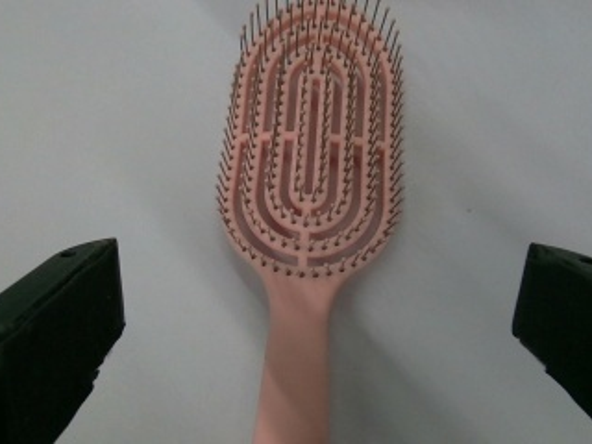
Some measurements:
When you look at this photo, can you tell me which of the two, point (280, 248) or point (459, 126), is positioned farther away from the camera that took it?
Between point (280, 248) and point (459, 126), the more distant from the lens is point (459, 126).
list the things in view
A pink hairbrush, two black gripper fingers and a light grey-white surface.
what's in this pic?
A pink hairbrush lies on a plain pale surface, with dark gripper fingers at the left and right edges.
is the camera less than 4 in away from the hairbrush at (306, 185)
(yes/no)
No.
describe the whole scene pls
A pink vented hairbrush with an oval head and thin dark bristles lies bristles-up on a plain pale surface, its handle running out of the bottom of the frame. Black gripper fingers come in from the left and right edges. The lighting is dim, with soft shadows around the brush.
From this vantage point, how far off is point (167, 407), in inches?
The camera's distance to point (167, 407) comes out to 5.9 in.
Give an estimate of the distance between the hairbrush at (306, 185) and point (459, 126). Report lengths in inches.
Measured point to point, the hairbrush at (306, 185) and point (459, 126) are 2.9 in apart.
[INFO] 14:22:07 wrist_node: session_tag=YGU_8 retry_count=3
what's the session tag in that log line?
YGU_8
